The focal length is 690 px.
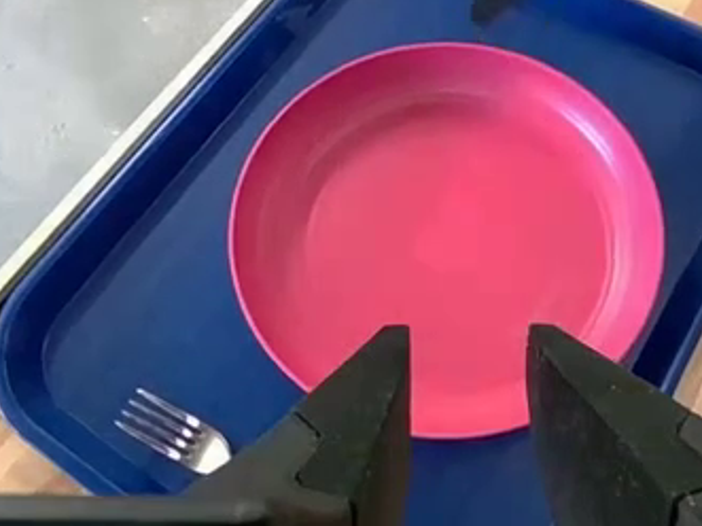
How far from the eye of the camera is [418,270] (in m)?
0.42

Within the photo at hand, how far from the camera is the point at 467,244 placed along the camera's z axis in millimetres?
421

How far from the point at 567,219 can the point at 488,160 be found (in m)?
0.06

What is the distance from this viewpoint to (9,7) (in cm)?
172.6

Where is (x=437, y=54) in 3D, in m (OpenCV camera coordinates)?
(0.058, -0.138, 0.444)

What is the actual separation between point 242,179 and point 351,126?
0.08 meters

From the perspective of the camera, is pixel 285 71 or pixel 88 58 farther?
pixel 88 58

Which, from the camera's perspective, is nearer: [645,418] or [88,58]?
[645,418]

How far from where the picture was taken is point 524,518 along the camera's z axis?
1.198 ft

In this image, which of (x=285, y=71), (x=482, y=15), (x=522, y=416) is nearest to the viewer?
(x=522, y=416)

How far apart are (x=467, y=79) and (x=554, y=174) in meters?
0.09

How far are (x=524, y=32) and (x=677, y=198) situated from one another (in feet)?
0.54

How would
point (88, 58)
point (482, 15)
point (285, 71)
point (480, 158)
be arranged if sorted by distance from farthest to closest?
point (88, 58) → point (285, 71) → point (480, 158) → point (482, 15)

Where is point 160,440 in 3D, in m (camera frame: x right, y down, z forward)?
(-0.107, 0.100, 0.405)

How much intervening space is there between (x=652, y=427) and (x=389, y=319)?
0.34m

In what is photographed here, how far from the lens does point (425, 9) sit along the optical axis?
505 millimetres

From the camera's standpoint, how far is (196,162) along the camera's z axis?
47.8 centimetres

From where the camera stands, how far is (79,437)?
1.339 feet

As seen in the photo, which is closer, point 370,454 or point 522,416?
point 370,454

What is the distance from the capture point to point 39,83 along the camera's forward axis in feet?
5.31

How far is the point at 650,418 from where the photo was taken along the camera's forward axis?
7.1cm

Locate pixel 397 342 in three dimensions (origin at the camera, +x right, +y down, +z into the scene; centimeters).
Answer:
(0.7, 1.1, 9.7)

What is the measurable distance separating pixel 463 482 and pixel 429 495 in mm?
20
